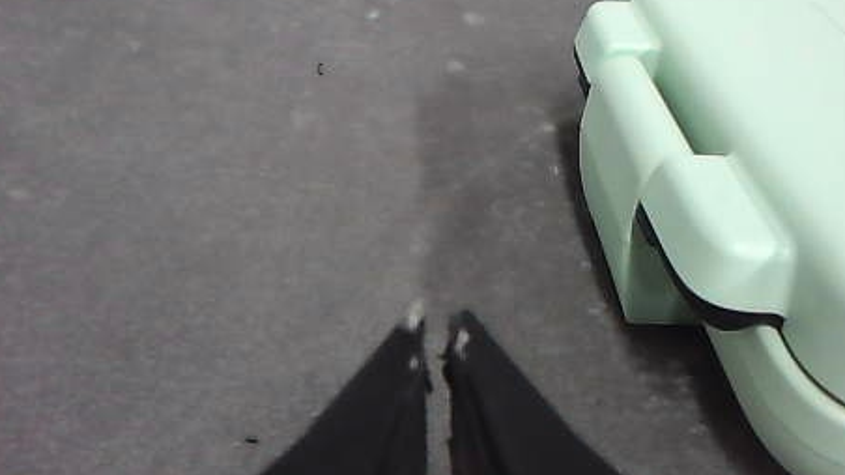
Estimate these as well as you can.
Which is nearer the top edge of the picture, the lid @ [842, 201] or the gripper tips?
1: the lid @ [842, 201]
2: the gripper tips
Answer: 1
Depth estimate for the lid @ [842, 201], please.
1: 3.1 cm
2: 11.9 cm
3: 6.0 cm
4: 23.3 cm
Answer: 4
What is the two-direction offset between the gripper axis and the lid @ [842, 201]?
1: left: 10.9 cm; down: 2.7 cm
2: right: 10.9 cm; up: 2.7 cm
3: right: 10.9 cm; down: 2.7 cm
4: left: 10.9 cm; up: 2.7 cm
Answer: 3
